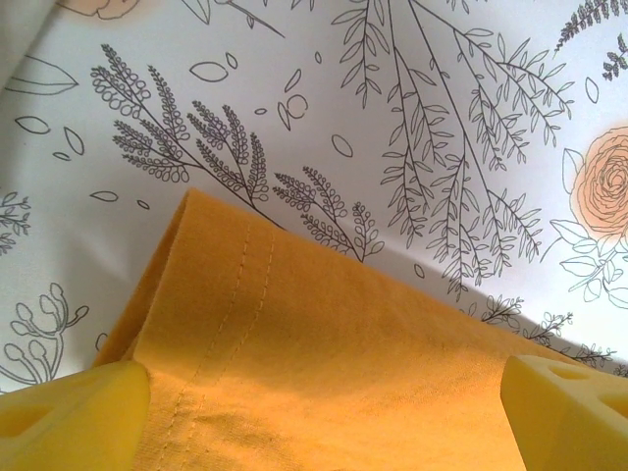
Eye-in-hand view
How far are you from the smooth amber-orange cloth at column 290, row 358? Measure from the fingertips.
10 mm

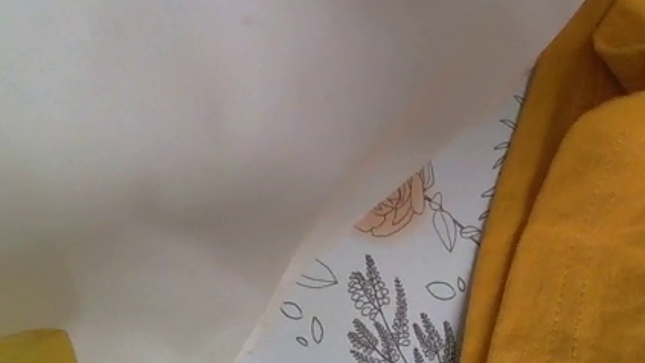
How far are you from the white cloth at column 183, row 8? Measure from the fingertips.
70 mm

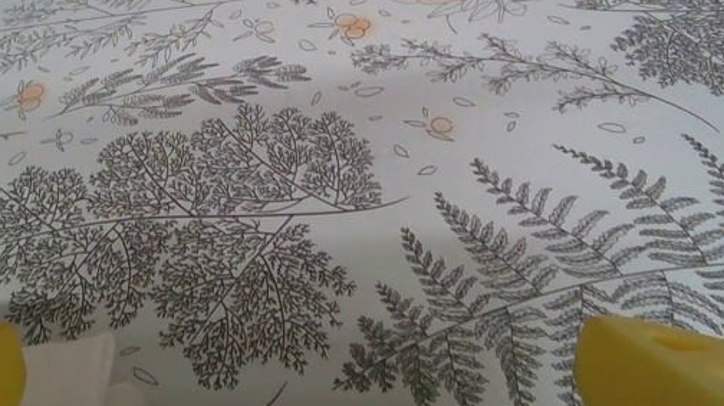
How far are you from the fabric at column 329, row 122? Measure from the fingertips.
129 mm

